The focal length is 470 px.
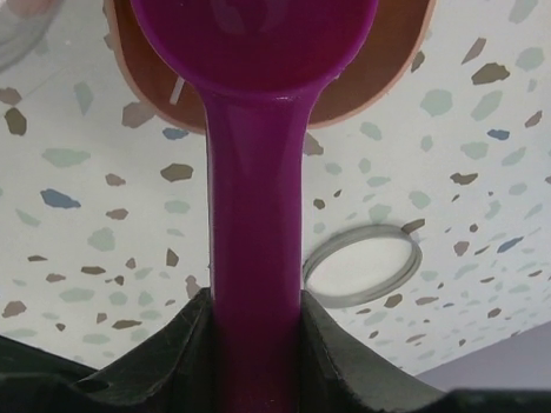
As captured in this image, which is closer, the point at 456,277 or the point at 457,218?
the point at 457,218

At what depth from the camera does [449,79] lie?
0.233 meters

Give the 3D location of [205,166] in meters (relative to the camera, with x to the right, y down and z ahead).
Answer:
(-0.036, -0.020, 0.237)

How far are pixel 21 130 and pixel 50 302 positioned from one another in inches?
5.31

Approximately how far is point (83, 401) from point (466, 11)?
0.724 feet

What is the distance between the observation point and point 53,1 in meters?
0.166

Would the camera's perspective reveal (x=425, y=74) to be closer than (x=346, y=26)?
No

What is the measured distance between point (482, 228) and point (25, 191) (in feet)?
0.971

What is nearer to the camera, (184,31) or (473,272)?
(184,31)

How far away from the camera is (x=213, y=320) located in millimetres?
111

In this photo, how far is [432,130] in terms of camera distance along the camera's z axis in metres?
0.255

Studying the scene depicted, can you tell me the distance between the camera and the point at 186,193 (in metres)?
0.247

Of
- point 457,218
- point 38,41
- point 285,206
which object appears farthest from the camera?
point 457,218

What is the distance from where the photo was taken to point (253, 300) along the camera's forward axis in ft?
0.352

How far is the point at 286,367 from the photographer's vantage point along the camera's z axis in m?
0.113

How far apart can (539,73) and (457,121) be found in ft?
0.146

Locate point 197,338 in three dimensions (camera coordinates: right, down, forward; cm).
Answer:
(-1.7, 2.8, 9.7)

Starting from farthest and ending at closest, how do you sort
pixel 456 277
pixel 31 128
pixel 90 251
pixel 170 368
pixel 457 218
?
1. pixel 456 277
2. pixel 457 218
3. pixel 90 251
4. pixel 31 128
5. pixel 170 368

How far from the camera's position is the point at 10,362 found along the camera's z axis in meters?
0.321

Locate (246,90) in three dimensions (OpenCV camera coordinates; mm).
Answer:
(-6, -22, 89)

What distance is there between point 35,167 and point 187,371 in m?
0.171

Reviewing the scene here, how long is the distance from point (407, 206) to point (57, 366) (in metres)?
0.284

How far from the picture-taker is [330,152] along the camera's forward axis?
0.250 metres
